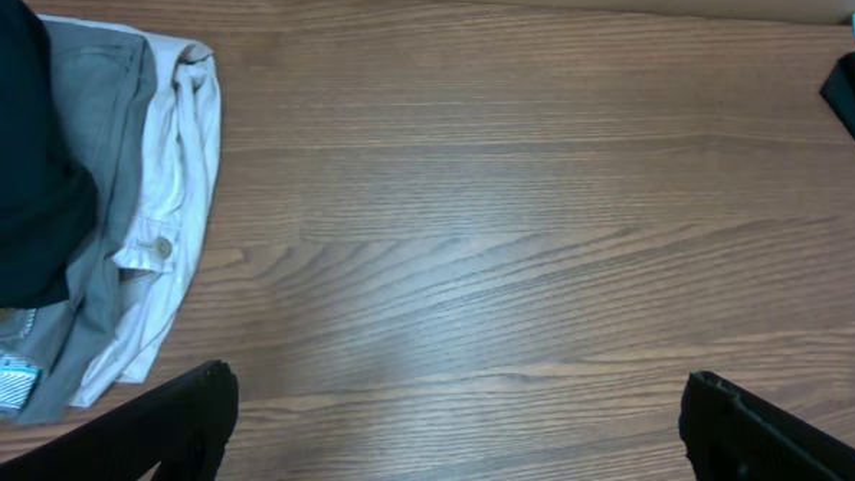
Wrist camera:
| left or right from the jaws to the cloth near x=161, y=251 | left |
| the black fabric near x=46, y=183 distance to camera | 10.2in |
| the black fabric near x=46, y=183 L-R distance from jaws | 9.2in to the left |
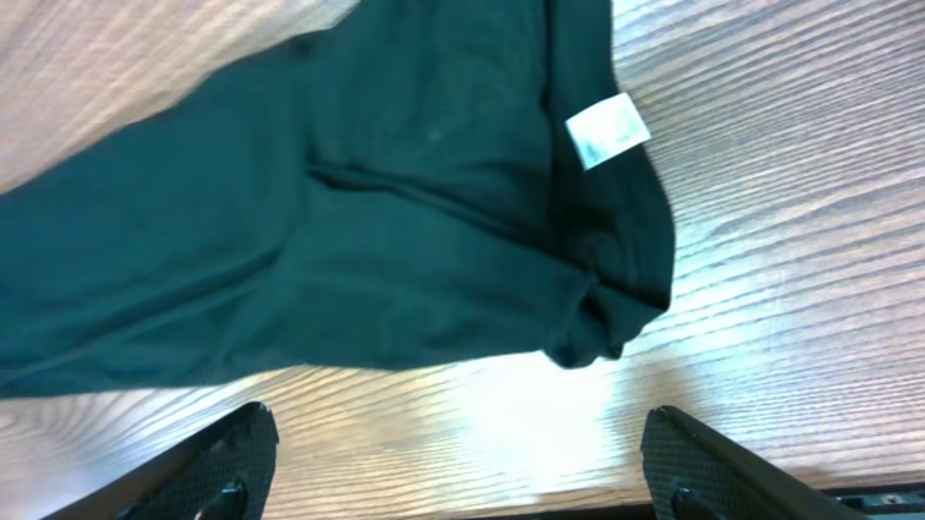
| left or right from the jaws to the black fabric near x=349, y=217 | left |
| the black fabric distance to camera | 9.9in |
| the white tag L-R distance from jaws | 2.8in to the right |
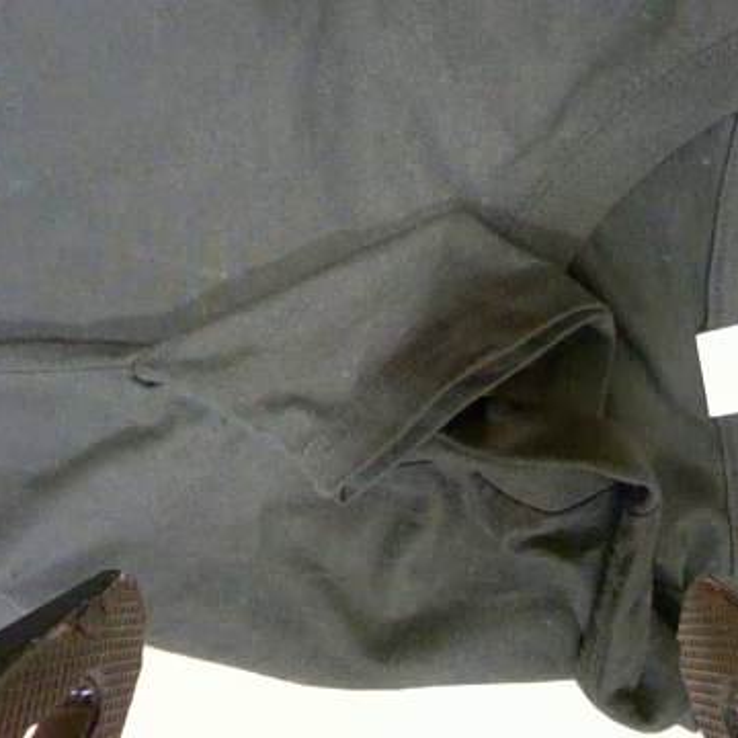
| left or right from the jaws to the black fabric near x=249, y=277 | left |
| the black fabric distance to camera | 9.3in |
